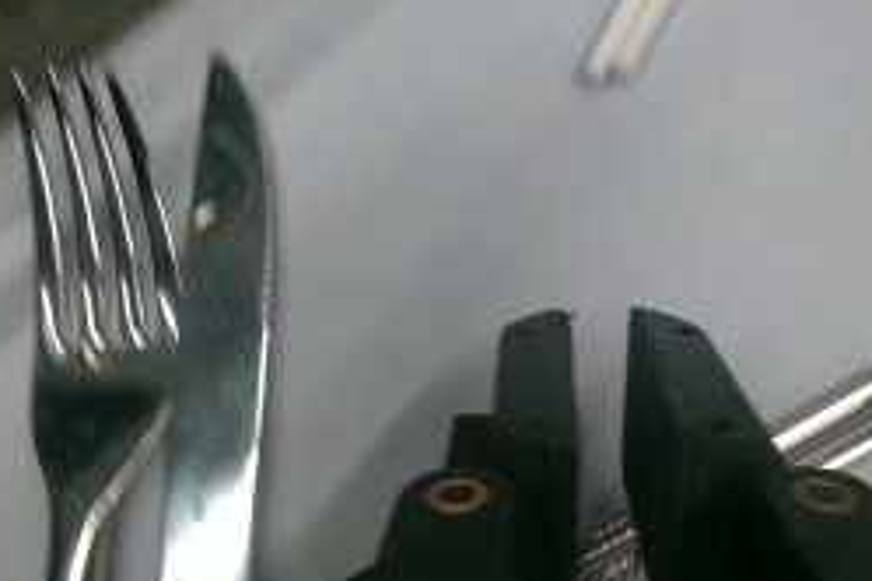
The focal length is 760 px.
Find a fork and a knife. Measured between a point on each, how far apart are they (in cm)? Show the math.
Fork: at (103, 306), depth ~ 12.3 cm
Knife: at (222, 313), depth ~ 12.3 cm
Gap in the image plane ~ 2.0 cm
Depth gap = 12.3 - 12.3 = 0.0 cm
Total distance = sqrt(gap in the image plane**2 + depth gap**2) = sqrt(2.0**2 + 0.0**2) = 2.0 cm
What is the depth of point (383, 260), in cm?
12.8
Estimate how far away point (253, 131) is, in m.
0.14
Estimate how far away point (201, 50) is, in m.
0.14
